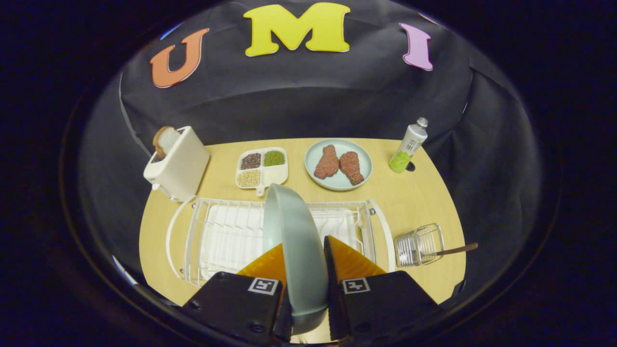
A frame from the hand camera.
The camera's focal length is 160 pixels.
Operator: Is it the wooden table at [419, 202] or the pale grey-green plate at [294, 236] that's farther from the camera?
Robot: wooden table
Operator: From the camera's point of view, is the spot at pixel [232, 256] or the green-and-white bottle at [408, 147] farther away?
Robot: green-and-white bottle at [408, 147]
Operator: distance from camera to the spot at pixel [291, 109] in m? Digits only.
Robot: 0.558
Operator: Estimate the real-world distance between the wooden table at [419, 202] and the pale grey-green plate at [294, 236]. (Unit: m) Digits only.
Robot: 0.450
